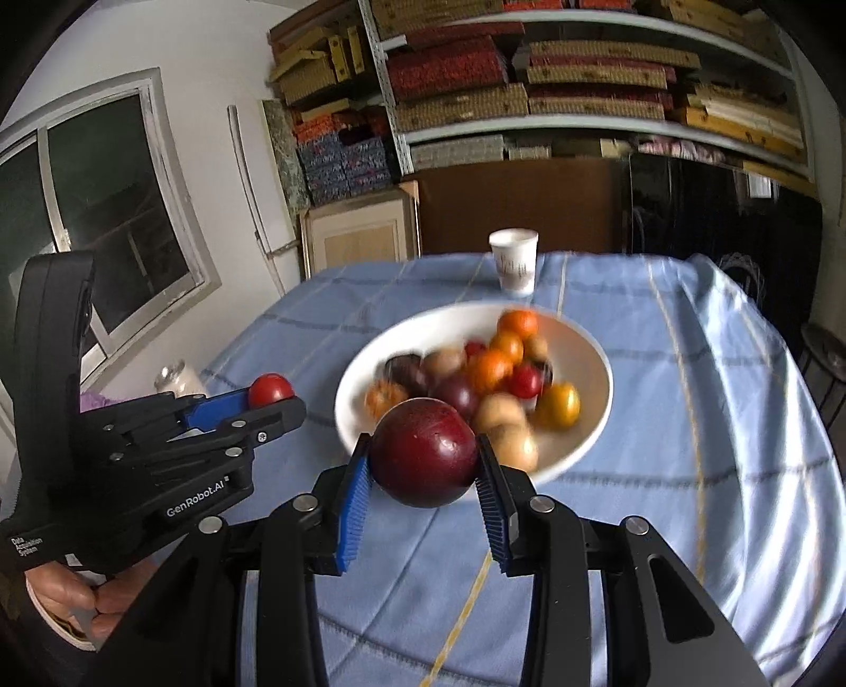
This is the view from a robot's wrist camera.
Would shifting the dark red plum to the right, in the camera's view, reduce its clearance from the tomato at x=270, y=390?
No
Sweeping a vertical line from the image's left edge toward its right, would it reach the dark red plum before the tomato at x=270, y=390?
No
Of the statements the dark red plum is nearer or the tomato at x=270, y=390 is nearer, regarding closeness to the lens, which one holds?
The dark red plum is nearer
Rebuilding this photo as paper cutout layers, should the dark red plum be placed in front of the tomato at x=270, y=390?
Yes
